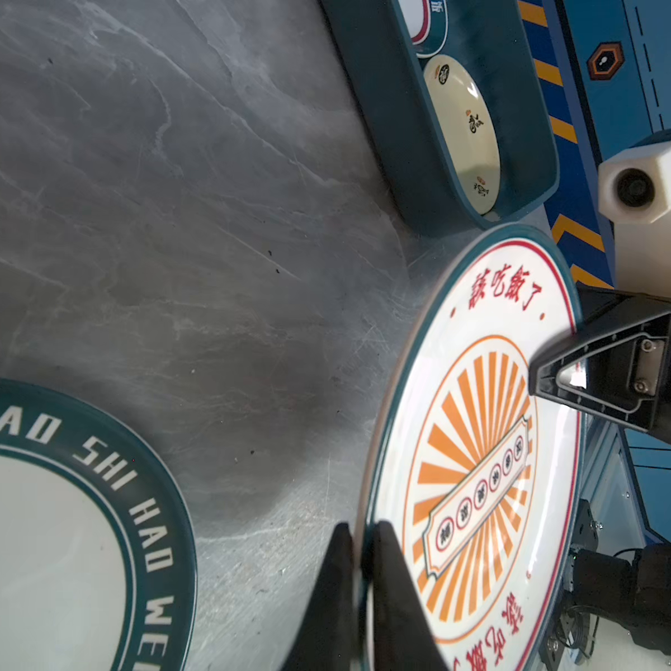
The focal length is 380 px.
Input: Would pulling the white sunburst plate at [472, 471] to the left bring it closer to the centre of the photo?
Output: Yes.
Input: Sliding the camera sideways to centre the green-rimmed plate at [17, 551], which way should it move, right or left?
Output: Left.
